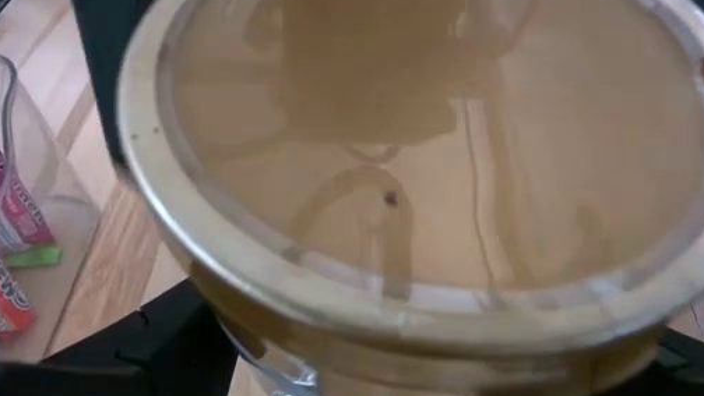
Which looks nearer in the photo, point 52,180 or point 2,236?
point 2,236

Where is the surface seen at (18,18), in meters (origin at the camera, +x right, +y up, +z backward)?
(-0.311, 0.168, -0.407)

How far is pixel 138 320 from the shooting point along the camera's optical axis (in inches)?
2.73

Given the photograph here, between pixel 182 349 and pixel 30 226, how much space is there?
0.246m

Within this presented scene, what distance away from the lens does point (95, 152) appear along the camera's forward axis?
1.036ft

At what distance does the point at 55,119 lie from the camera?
1.099 feet

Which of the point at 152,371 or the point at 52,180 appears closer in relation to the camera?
the point at 152,371

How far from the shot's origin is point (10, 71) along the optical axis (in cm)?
20.3

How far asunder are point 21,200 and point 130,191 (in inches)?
2.39

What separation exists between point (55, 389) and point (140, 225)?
26.3cm

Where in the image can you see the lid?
[444, 141]

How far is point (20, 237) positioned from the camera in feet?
0.819

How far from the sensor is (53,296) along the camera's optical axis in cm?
25.1

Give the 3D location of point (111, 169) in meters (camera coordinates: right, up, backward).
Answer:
(-0.167, 0.020, -0.306)

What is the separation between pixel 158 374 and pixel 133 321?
0.013 m

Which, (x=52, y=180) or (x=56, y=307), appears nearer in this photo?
(x=56, y=307)

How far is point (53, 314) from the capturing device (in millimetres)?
246

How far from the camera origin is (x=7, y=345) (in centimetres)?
23.2
